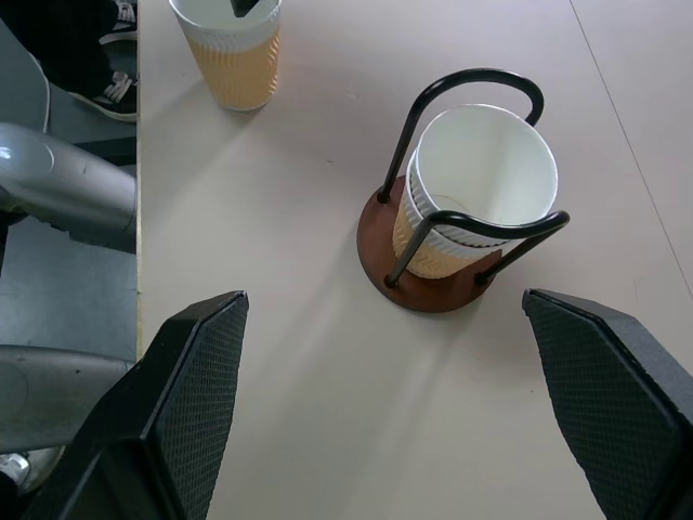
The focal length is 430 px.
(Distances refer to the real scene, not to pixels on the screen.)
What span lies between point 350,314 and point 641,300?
8.81 inches

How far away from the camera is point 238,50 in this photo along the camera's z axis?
0.897ft

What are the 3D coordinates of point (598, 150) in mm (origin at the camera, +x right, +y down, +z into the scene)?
(220, -94, 366)

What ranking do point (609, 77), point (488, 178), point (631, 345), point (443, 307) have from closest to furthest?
point (631, 345)
point (488, 178)
point (443, 307)
point (609, 77)

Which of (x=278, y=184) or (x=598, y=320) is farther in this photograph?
(x=278, y=184)

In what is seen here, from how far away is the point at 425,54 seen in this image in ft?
1.240

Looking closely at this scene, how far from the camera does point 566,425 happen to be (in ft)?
0.279

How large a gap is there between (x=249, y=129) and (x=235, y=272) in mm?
117

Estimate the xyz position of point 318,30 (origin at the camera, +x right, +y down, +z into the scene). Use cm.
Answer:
(-2.1, -20.0, 37.3)

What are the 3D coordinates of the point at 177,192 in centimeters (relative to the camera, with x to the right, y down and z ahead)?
(-12.2, -4.9, 31.3)

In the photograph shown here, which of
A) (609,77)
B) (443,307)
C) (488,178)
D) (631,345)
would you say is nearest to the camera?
(631,345)

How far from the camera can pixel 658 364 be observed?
67 millimetres

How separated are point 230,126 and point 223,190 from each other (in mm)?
56

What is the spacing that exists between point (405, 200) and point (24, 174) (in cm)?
43.1

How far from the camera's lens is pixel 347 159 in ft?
1.101

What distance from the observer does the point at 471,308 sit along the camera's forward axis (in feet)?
1.010

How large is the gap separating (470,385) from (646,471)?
0.778 feet

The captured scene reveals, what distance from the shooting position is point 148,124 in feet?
1.075

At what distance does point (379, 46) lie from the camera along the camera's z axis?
37.5cm

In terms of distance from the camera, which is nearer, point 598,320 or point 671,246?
point 598,320

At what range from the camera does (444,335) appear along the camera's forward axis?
0.983 feet

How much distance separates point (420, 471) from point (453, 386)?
58mm

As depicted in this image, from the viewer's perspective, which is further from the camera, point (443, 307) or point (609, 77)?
point (609, 77)
